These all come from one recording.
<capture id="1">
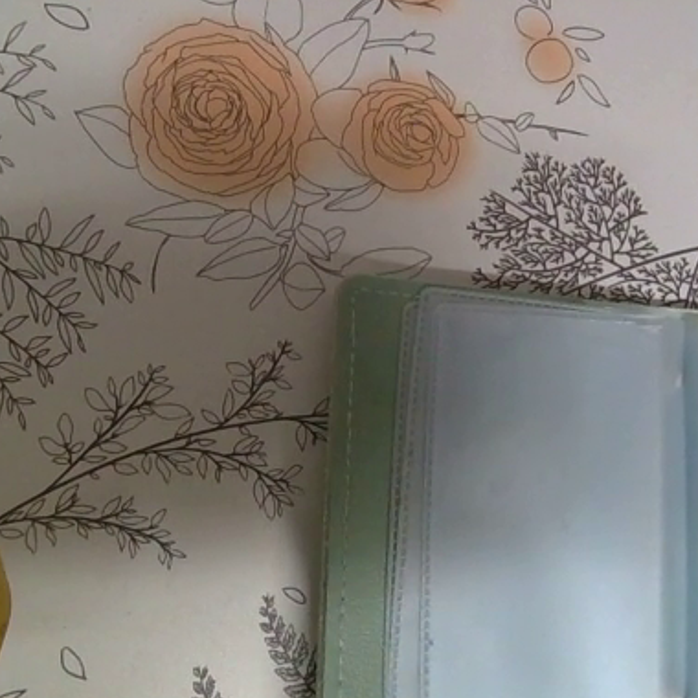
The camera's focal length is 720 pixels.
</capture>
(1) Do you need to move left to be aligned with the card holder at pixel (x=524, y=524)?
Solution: No
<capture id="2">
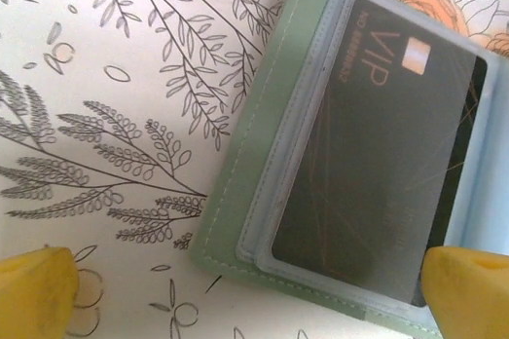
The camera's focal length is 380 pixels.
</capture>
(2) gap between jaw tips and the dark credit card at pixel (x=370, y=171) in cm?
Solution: Around 4.5 centimeters
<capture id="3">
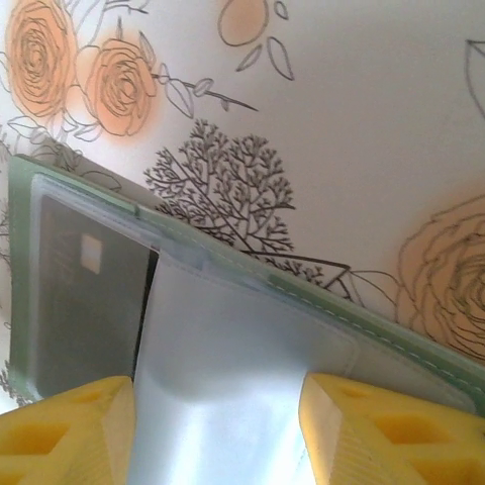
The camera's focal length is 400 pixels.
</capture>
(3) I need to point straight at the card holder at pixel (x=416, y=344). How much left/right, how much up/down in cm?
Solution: Right 3.9 centimeters, up 2.0 centimeters
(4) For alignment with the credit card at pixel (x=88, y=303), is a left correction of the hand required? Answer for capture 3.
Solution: Yes
